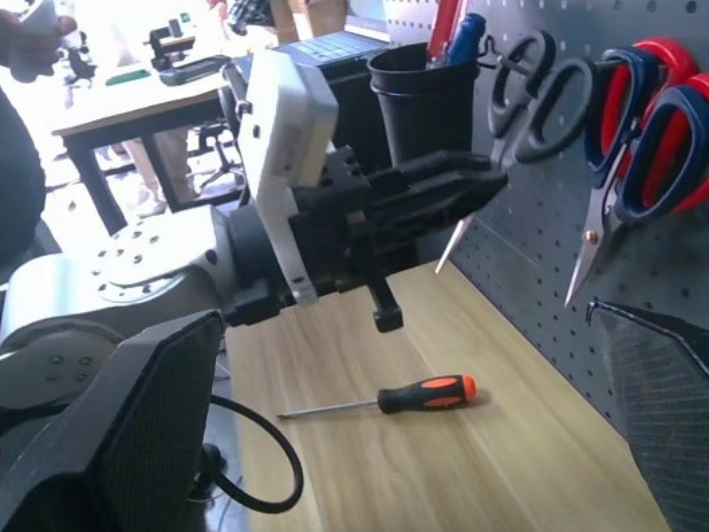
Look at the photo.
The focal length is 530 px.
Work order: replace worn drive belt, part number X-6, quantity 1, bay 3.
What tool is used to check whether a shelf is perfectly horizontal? A spirit level
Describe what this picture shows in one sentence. A robot arm reaches over a workbench where a hand tool lies, beside a pegboard with scissors and a black cup hanging on it.
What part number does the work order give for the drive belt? X-6
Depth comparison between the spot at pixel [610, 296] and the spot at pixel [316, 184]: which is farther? the spot at pixel [610, 296]
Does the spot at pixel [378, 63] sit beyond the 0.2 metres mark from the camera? yes
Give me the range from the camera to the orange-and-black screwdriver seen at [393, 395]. 0.452 metres
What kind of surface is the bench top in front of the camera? Light wood-grain surface
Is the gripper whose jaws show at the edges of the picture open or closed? It is open, with its two jaws wide apart.
